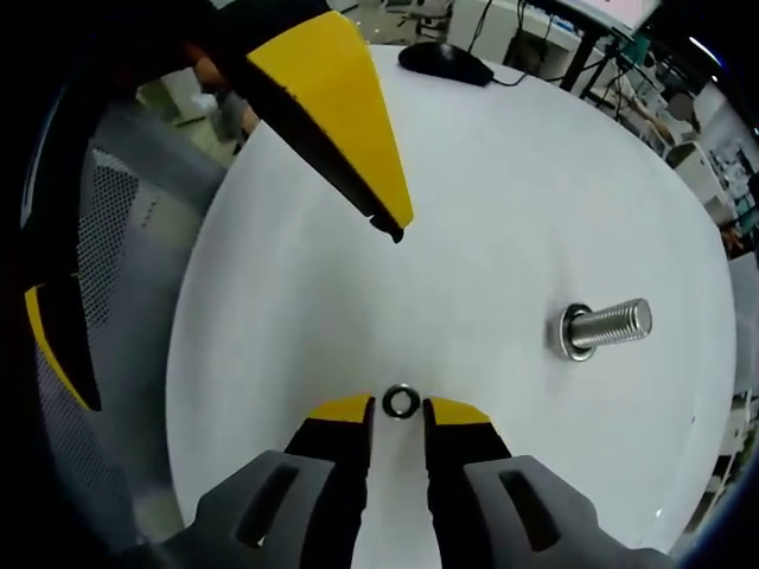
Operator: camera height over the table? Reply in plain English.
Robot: The camera is 13.2 centimetres above the table.
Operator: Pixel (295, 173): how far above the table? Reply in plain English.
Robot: Relative to the table, the height of pixel (295, 173) is 0.0 centimetres.
